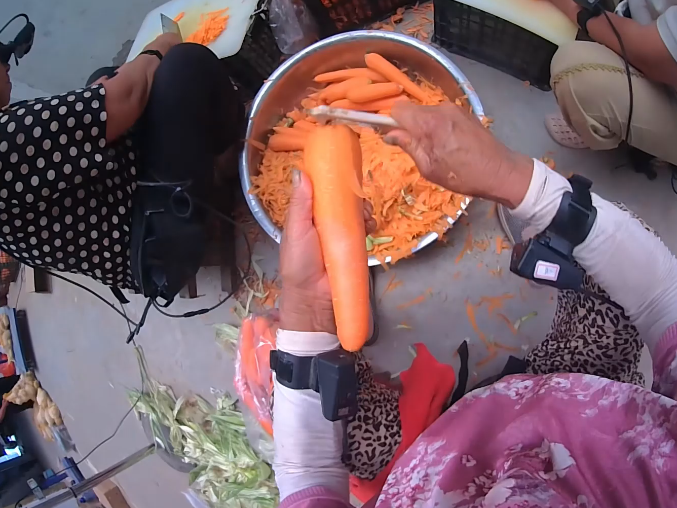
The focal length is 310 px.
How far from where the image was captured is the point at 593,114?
323 mm

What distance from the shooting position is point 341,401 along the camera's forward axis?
257 mm

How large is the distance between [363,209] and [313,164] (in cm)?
6.2

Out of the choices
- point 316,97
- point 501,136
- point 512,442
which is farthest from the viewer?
point 316,97

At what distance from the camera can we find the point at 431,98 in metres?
0.651

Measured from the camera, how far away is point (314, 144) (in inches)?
10.82

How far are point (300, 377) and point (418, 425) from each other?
0.213 meters

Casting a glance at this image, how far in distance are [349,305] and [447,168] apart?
14.3 centimetres

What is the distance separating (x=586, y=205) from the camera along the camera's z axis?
0.195 m

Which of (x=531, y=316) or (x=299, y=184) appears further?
(x=531, y=316)

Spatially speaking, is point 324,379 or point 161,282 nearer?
point 324,379

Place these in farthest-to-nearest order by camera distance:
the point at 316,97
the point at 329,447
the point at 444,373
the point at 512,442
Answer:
the point at 316,97, the point at 444,373, the point at 329,447, the point at 512,442

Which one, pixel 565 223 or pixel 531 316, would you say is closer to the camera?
pixel 565 223

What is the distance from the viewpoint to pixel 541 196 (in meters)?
0.209

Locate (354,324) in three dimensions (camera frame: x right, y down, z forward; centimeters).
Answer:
(1.3, 6.1, 26.5)

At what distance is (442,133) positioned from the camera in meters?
0.228

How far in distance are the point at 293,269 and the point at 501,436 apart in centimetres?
25.1

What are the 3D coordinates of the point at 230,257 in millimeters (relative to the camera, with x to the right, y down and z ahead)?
(-308, 10, 849)

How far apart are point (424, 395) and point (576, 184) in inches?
14.33

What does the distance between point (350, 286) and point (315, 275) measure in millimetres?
34

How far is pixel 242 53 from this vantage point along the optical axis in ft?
2.320

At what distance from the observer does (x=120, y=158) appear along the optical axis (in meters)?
0.445

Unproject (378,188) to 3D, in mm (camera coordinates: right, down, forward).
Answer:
(74, -122, 569)
